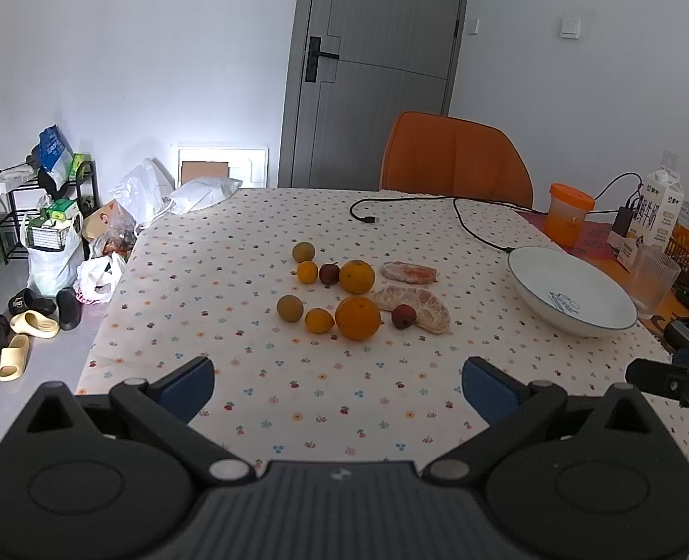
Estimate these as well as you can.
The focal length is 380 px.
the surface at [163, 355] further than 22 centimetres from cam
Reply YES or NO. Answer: YES
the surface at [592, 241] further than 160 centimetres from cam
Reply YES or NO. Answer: NO
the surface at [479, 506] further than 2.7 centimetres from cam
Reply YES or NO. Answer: YES
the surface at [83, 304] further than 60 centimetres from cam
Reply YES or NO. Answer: YES
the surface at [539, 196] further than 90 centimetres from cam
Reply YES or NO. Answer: YES
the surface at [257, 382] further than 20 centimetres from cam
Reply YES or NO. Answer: YES
